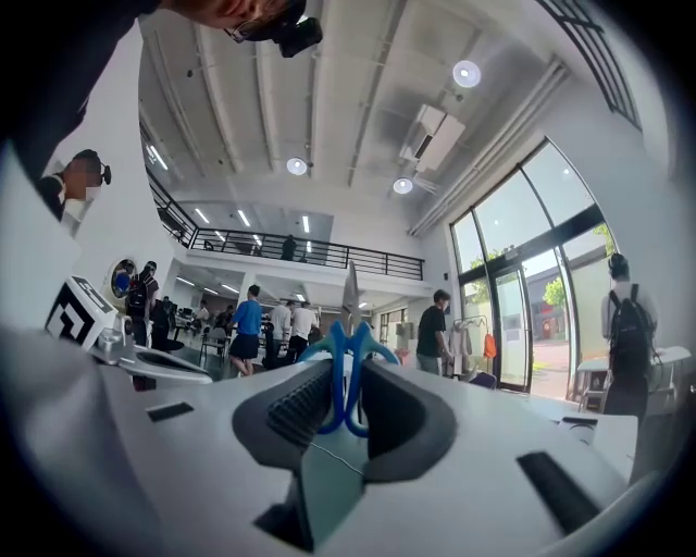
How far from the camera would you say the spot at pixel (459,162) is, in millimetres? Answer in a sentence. In this image, the depth of the spot at pixel (459,162) is roughly 3606 millimetres.
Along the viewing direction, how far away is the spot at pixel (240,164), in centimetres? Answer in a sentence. From the lens, the spot at pixel (240,164) is about 462.2 centimetres away.
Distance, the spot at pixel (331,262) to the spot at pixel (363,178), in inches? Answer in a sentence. Between the spot at pixel (331,262) and the spot at pixel (363,178), the distance is 125.2 inches.
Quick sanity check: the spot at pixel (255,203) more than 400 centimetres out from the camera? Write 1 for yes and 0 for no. 1
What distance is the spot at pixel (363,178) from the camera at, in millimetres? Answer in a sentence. From the viewpoint of this photo, the spot at pixel (363,178) is 5156 millimetres away.
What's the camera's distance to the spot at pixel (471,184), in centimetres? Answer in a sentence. Measured from the camera, the spot at pixel (471,184) is 334.1 centimetres away.
